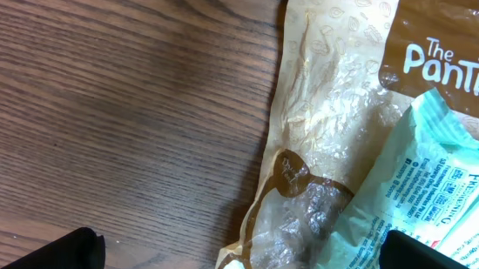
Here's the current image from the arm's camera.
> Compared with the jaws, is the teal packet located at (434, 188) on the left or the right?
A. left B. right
B
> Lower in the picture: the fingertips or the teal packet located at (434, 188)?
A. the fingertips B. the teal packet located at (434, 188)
A
